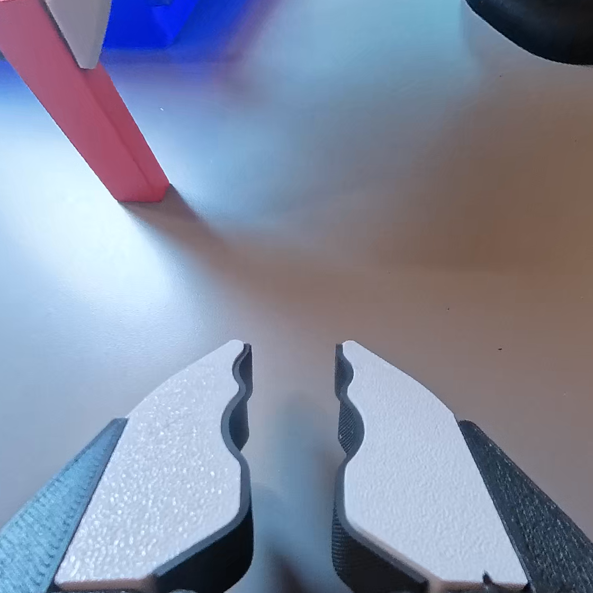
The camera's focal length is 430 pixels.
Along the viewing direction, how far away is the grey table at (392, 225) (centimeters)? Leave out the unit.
19.4
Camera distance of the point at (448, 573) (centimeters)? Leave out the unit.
5.7
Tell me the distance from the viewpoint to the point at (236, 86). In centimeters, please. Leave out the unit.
27.8
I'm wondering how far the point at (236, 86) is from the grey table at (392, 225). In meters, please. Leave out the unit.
0.145
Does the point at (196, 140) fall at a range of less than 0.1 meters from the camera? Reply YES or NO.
NO
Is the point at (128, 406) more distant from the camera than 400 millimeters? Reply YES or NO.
NO
